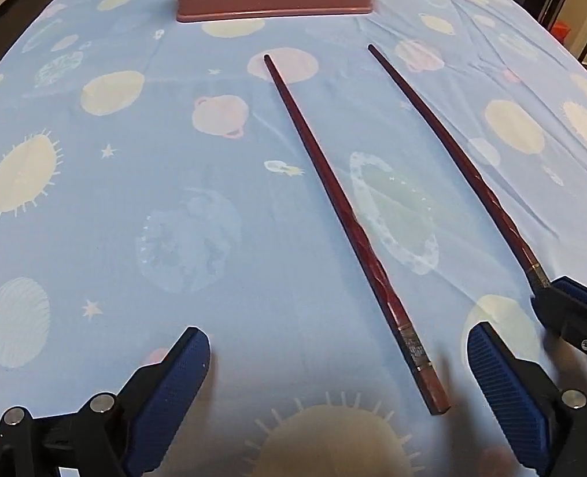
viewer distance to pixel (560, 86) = 25.2 centimeters
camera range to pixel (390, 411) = 12.3 centimeters
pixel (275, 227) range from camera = 16.3 centimeters
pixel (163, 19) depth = 26.6 centimeters
